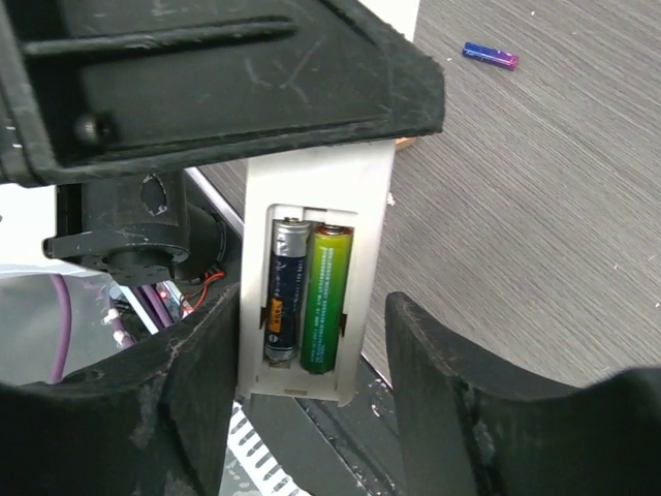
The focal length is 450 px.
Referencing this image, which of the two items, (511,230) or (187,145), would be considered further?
(511,230)

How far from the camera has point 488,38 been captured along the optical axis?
1.198 ft

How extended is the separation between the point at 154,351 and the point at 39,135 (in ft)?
0.149

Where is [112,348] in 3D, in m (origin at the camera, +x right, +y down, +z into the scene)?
(-0.196, 0.090, 0.395)

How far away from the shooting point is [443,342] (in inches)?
3.85

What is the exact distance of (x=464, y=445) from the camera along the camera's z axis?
2.38 inches

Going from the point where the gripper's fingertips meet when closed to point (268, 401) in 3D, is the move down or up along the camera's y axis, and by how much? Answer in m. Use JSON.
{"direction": "down", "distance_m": 0.104}

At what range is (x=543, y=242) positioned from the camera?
0.326 m

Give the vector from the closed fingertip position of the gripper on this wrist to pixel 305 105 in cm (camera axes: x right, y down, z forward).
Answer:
(0.0, -4.7, -5.6)

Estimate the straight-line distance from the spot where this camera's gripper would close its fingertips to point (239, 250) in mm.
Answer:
241

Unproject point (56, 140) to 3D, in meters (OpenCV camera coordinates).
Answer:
(-0.050, -0.020, 0.080)

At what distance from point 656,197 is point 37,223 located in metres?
0.405

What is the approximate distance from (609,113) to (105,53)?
0.357 m

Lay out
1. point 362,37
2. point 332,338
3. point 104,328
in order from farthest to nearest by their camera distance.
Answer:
point 104,328
point 332,338
point 362,37

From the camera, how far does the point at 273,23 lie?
3.42 inches

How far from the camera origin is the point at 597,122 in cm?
33.2

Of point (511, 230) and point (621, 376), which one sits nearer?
point (621, 376)

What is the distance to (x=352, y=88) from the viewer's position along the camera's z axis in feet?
0.304

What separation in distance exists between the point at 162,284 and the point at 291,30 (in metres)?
0.356

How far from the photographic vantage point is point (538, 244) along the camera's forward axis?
326mm

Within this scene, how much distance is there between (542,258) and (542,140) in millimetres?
91

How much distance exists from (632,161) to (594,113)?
4.5 centimetres

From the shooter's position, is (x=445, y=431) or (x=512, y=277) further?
(x=512, y=277)

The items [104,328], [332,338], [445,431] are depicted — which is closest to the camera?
[445,431]

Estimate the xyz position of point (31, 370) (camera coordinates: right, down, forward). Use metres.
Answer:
(-0.283, 0.116, 0.414)

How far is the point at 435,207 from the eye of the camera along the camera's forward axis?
0.350 metres

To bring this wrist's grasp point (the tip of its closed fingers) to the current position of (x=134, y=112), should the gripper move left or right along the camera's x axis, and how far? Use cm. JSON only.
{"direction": "left", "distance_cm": 3.4}
